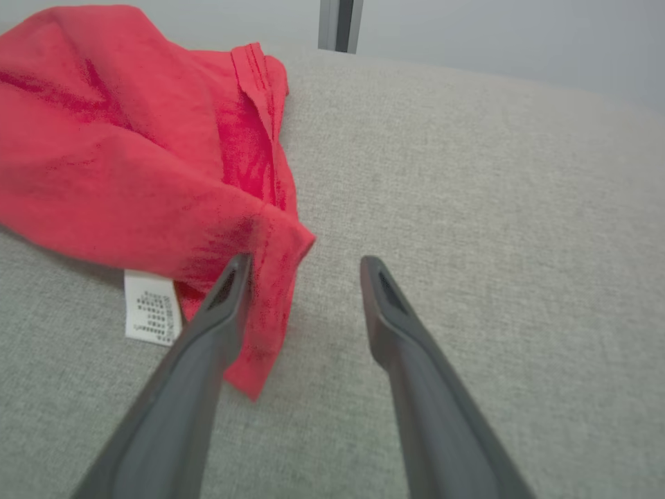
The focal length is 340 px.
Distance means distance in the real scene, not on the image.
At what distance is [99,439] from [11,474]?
1.04 inches

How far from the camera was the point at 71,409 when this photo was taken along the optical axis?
0.10m

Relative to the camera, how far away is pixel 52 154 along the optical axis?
156 millimetres

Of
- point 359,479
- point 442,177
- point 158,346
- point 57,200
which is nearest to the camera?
point 359,479

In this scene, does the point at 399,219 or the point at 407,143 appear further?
the point at 407,143

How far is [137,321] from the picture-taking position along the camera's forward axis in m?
0.13

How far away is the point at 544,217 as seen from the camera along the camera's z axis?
0.19 m

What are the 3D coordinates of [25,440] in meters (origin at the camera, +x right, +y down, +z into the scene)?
(-0.099, 0.062, 0.097)

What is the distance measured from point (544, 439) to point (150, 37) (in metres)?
0.29

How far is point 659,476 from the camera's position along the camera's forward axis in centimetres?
11.0

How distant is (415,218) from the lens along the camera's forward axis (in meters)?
0.18

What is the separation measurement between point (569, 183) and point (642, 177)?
0.229 feet

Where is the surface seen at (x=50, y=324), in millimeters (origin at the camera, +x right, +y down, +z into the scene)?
(-110, 29, 124)

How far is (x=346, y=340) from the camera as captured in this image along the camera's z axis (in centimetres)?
13.2

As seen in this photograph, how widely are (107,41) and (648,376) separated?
0.32 metres

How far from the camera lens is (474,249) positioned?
0.17 meters

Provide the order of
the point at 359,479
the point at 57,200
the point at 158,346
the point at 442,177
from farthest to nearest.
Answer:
the point at 442,177 → the point at 57,200 → the point at 158,346 → the point at 359,479

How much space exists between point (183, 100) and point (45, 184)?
3.42 inches

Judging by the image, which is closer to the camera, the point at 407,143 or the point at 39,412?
the point at 39,412

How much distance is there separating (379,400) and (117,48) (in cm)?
24.2

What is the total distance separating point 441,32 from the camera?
26.30 inches

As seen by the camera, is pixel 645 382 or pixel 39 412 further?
pixel 645 382

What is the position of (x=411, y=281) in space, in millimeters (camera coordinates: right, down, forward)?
(35, 14, 152)
